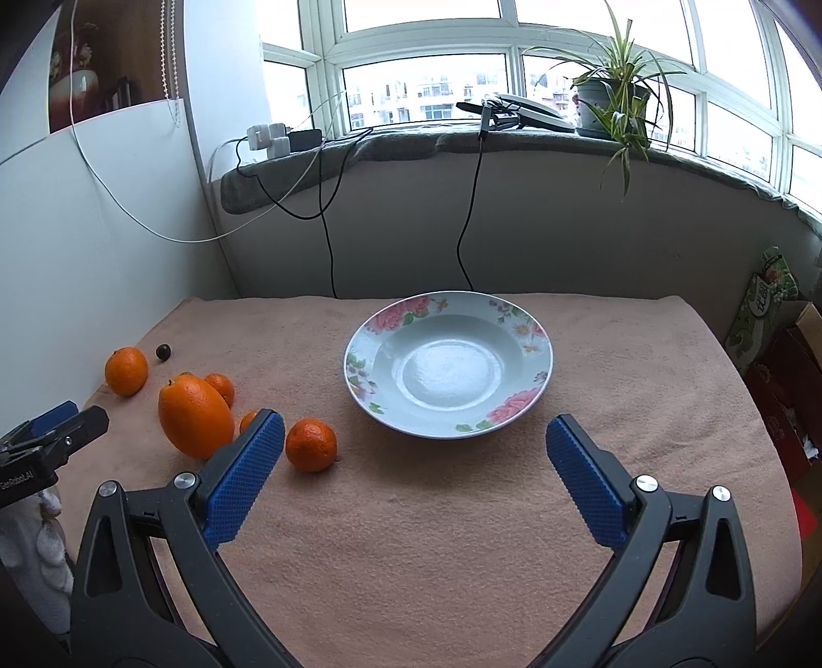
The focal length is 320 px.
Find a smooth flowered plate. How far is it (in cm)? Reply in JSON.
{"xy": [441, 365], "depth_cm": 29.2}
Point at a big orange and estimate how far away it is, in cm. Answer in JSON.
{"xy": [195, 418], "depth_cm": 19.6}
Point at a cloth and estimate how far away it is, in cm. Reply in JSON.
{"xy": [421, 553], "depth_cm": 15.7}
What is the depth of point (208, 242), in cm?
53.5
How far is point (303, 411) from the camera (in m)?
0.27
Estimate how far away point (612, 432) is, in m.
0.20
